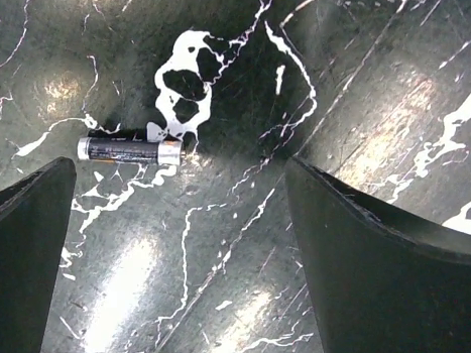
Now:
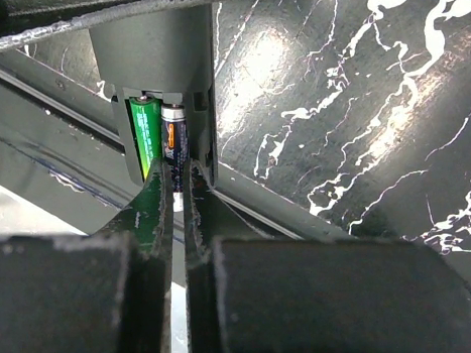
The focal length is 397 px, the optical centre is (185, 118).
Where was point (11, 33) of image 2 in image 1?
moved
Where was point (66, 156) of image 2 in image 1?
out of view
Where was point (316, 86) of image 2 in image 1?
hidden
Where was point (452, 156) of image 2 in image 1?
out of view
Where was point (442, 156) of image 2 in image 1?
out of view
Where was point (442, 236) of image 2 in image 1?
out of view
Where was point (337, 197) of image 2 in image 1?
out of view
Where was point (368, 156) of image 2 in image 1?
out of view
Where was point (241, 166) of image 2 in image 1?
out of view
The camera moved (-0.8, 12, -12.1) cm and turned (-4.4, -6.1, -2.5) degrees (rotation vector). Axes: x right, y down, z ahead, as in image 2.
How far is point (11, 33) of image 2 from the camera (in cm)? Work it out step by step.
Match in image 1: it moved, so can't triangulate
Estimated depth ≈ 10.4 cm
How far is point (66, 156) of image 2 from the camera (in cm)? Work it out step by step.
Match in image 1: out of view, so can't triangulate
Estimated depth ≈ 39.8 cm
